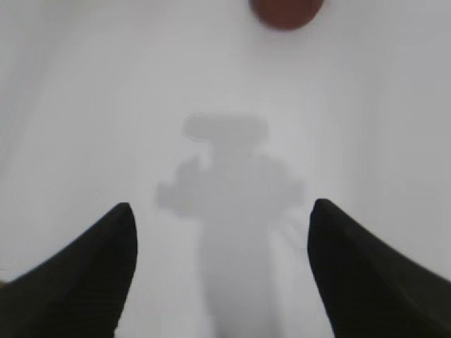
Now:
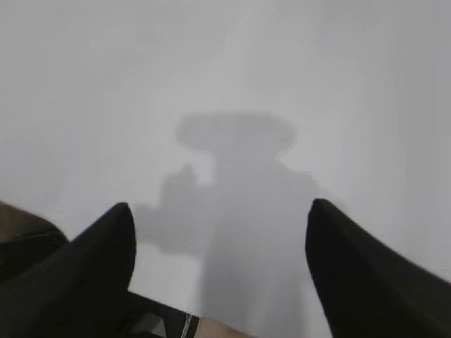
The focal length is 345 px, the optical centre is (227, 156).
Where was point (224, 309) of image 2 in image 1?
out of view
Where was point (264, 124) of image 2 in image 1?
[277, 220]
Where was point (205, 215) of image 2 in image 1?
[223, 289]
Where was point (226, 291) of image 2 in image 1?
out of view
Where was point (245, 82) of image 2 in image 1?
[266, 183]
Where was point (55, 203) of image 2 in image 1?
hidden
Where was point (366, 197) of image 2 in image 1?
hidden
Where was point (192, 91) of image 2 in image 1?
[224, 185]
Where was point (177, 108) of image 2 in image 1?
[211, 198]
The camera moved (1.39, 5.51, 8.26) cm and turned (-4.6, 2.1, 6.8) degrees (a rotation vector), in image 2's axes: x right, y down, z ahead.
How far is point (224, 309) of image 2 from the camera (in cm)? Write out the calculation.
In image 1: out of view, so can't triangulate
Depth ≈ 23.4 cm
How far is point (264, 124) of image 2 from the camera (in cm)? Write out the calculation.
In image 1: (277, 220)
Lens distortion: small
Without the rotation = (277, 220) rotated by (4.6, -2.1, -6.8) degrees = (269, 186)
Disparity in y = 186 − 124 = 62 px
Pixels from centre = 186 − 156 = 30 px
Depth = (focal length × move down − pixels from centre × move ahead) ÷ disparity = (345 × 5.51 − 30 × 8.26) ÷ 62 = (1900.95 − 247.8) ÷ 62 = 1653.15 ÷ 62 = 26.7 cm
